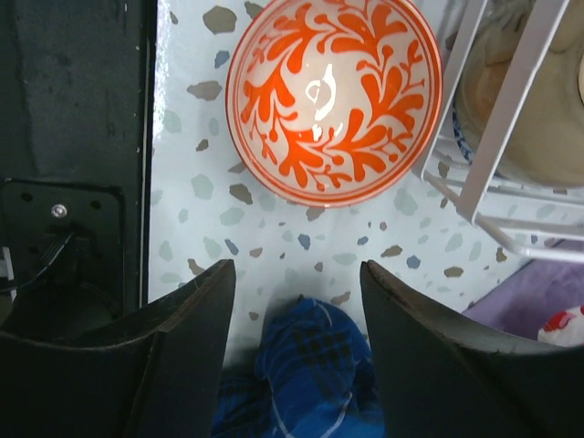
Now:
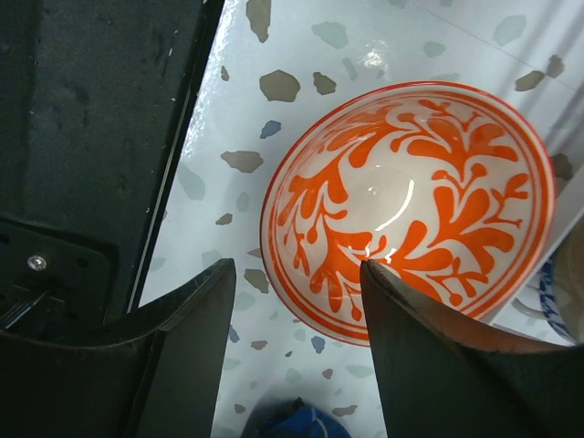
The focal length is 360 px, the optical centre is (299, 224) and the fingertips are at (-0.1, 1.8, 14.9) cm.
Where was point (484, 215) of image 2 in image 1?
[400, 87]
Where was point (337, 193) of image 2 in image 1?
[285, 98]
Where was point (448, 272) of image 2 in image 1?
[385, 141]
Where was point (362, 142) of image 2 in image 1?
[294, 49]
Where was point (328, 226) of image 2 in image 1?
[285, 127]
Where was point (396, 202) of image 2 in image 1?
[334, 96]
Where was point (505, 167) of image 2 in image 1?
[402, 39]
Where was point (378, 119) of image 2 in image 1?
[300, 25]
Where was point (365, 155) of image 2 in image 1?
[300, 61]
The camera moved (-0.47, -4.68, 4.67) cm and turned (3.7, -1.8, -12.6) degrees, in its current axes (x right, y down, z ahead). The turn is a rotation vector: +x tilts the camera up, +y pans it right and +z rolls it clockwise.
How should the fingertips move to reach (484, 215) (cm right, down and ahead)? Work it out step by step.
In image 1: (400, 87)
Lens distortion: small
With the camera's turn undone = (400, 87) rotated by (-3.7, 1.8, 12.6) degrees = (435, 138)
Parallax in y = 138 - 215 = -77 px
Pixels from centre = 138 - 224 = -86 px
Depth = (focal length * move down - pixels from centre * move ahead) / parallax = (360 * (-4.68) - (-86) * 4.67) / (-77) = (-1684.8 - (-401.62)) / (-77) = -1283.18 / (-77) = 16.7 cm
Right of the camera = (x - centre x) * depth / focal length = (484 - 299) * 16.7 / 360 = 8.6 cm
Down from the camera = (y - centre y) * depth / focal length = (215 - 224) * 16.7 / 360 = -0.4 cm
From the fingertips = (right, down, depth) - fingertips = (8.6, -0.4, 16.7) - (-0.1, 1.8, 14.9) = (8.7, -2.2, 1.8) cm
Would closing now pinch that exact spot? no
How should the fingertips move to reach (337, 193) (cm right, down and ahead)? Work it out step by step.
In image 1: (285, 98)
Lens distortion: small
With the camera's turn undone = (285, 98) rotated by (-3.7, 1.8, 12.6) degrees = (321, 125)
Parallax in y = 125 - 193 = -68 px
Pixels from centre = 125 - 224 = -99 px
Depth = (focal length * move down - pixels from centre * move ahead) / parallax = (360 * (-4.68) - (-99) * 4.67) / (-68) = (-1684.8 - (-462.33)) / (-68) = -1222.47 / (-68) = 18.0 cm
Right of the camera = (x - centre x) * depth / focal length = (337 - 299) * 18.0 / 360 = 1.9 cm
Down from the camera = (y - centre y) * depth / focal length = (193 - 224) * 18.0 / 360 = -1.6 cm
From the fingertips = (right, down, depth) - fingertips = (1.9, -1.6, 18.0) - (-0.1, 1.8, 14.9) = (2.0, -3.4, 3.1) cm
Would closing now pinch that exact spot? no
